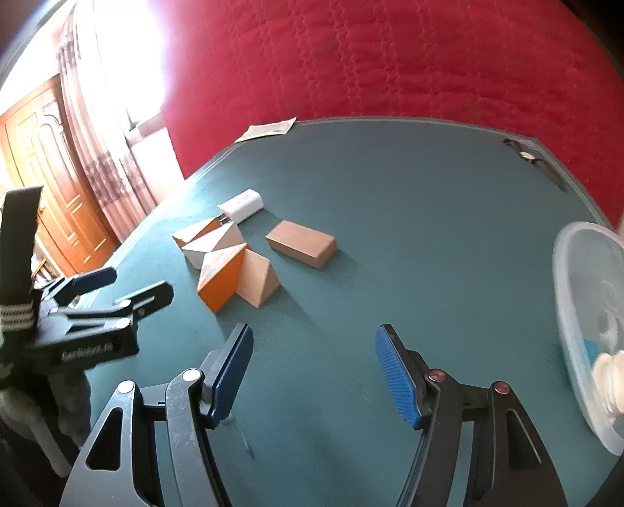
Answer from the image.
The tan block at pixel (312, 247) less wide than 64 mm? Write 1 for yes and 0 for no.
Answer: 1
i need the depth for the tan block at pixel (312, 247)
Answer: 191 mm
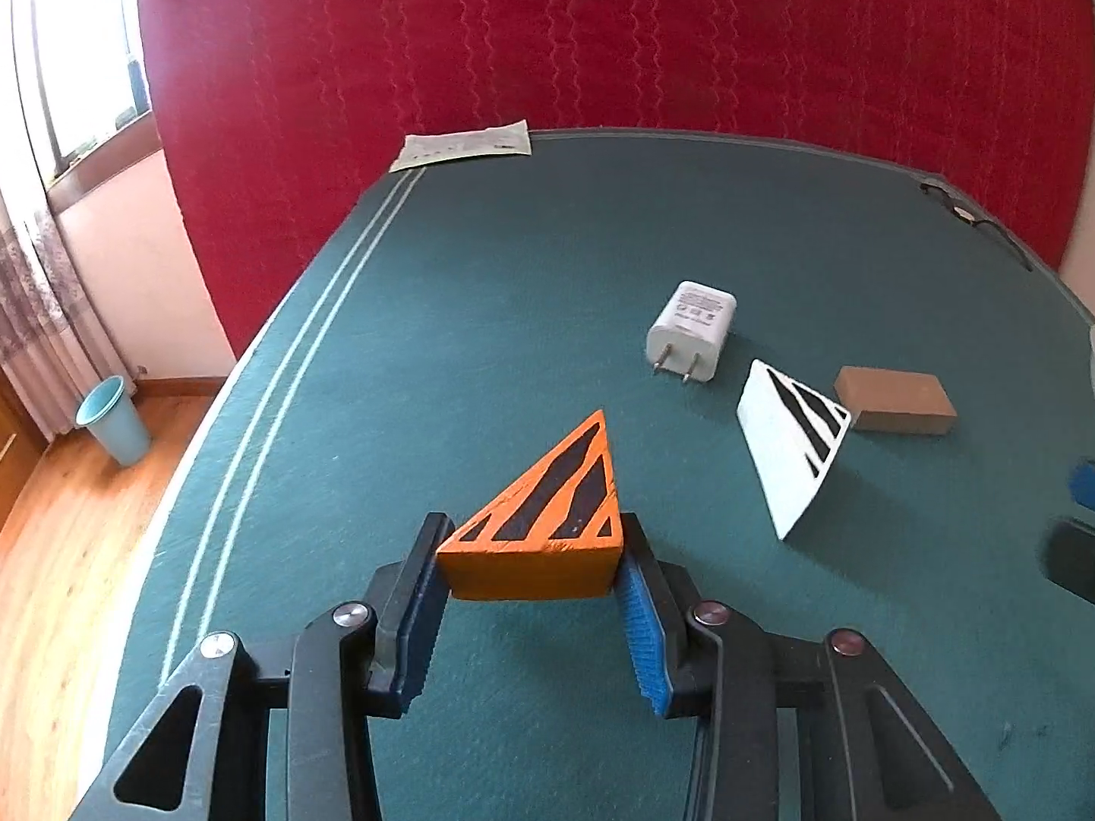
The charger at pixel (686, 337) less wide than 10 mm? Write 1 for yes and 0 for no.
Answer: 0
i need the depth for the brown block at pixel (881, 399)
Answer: 157 mm
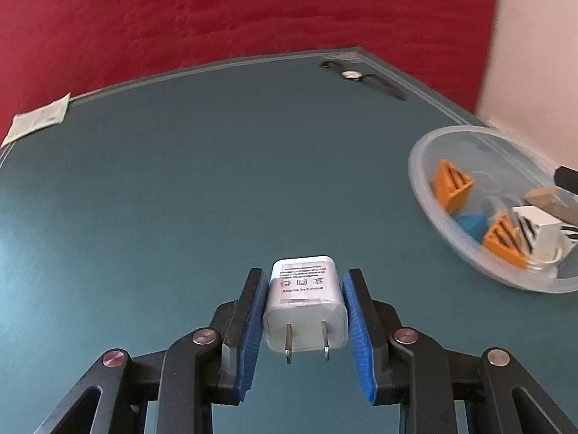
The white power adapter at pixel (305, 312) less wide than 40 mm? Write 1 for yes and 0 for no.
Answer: 1
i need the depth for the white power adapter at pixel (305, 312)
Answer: 97 mm
